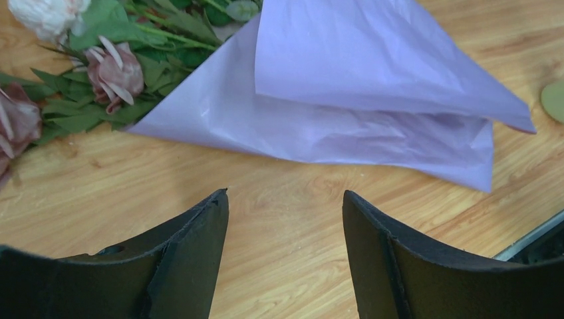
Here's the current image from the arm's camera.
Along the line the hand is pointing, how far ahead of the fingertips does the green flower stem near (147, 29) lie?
approx. 156mm
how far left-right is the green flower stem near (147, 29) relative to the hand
116mm to the left
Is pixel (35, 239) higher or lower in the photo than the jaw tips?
lower
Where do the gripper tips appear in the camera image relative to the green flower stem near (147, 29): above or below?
below
